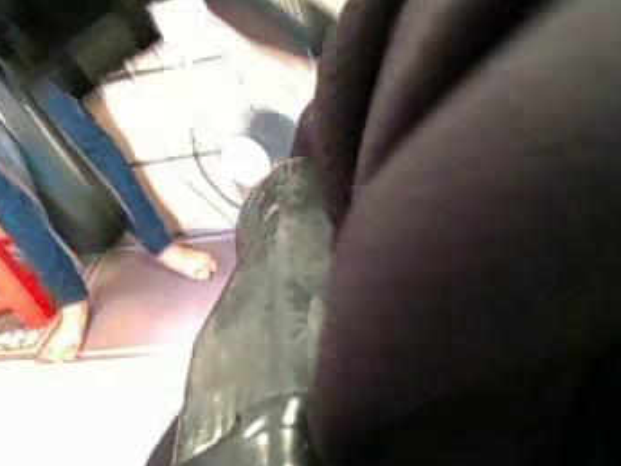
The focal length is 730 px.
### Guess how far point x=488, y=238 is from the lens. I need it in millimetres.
around 59 millimetres

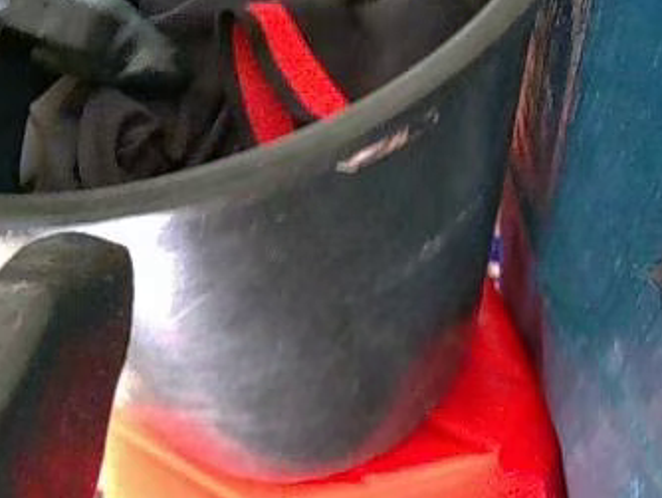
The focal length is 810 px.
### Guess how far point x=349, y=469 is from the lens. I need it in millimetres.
around 433 millimetres

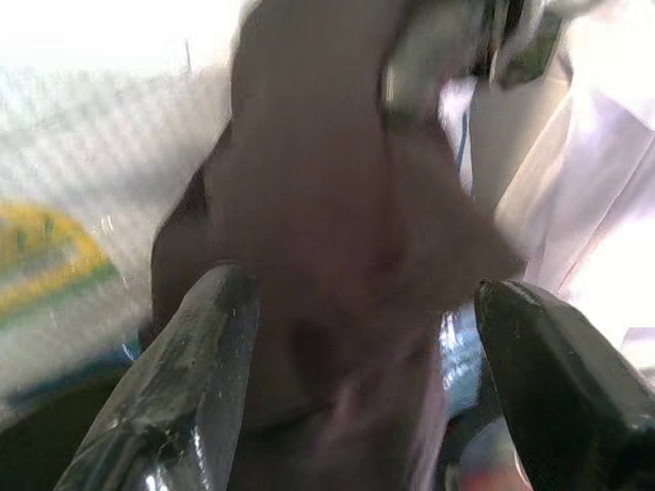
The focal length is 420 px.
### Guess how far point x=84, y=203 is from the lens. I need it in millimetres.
around 230 millimetres

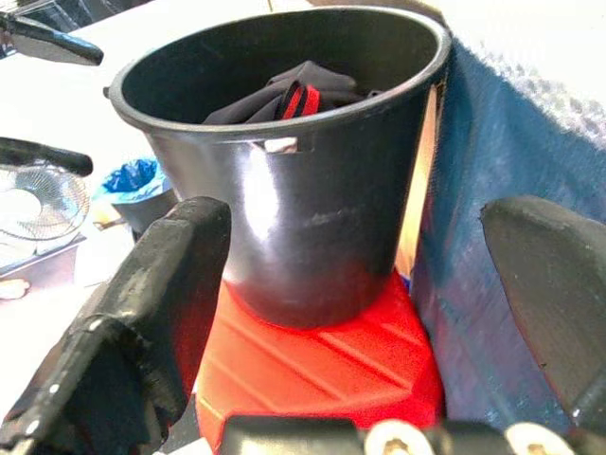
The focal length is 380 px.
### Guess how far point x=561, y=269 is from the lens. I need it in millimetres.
around 73 millimetres

